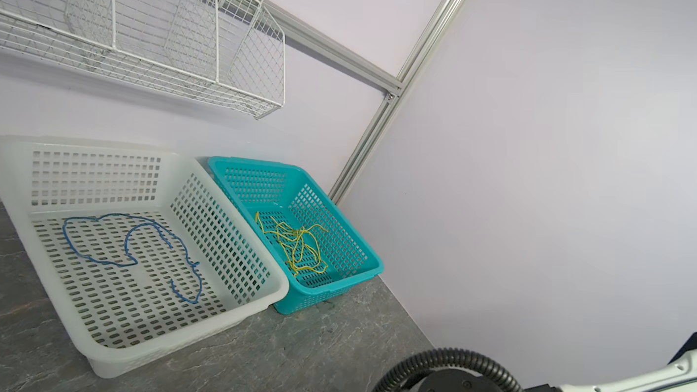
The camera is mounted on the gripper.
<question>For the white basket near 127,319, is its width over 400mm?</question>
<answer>no</answer>
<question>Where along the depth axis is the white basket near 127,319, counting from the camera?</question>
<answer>Its depth is about 44.7cm.</answer>
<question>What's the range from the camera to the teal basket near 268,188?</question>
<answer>Depth: 80.4cm.</answer>
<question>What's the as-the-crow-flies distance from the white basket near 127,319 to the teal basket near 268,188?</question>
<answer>41.6cm or so.</answer>
